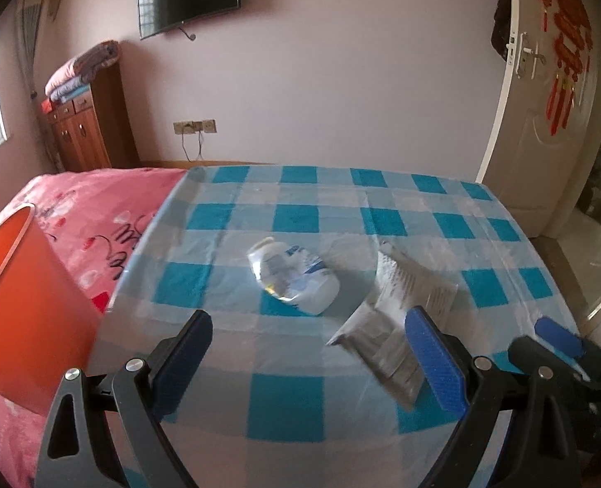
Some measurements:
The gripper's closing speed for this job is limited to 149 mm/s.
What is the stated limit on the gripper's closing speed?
149 mm/s
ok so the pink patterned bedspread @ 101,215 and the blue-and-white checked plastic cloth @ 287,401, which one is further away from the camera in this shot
the pink patterned bedspread
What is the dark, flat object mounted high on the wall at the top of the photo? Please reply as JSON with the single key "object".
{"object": "television"}
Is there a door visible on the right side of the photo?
Yes, a door is visible on the right side of the photo.
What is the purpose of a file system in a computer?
A file system organises how data is stored, named and retrieved on a storage device.
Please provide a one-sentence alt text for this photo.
Black gripper fingers with blue pads extend over a table covered with a checked cloth, on which two packaged items rest in a domestic room.
